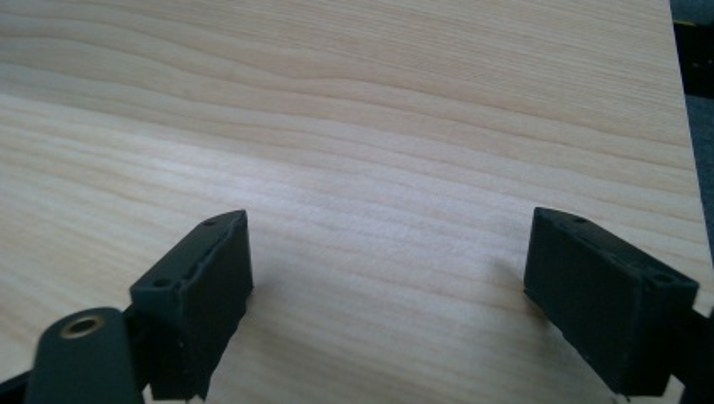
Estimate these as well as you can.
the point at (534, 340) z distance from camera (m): 0.096
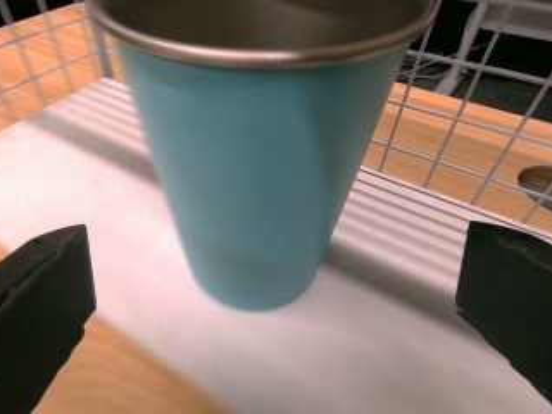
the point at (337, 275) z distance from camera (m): 0.186
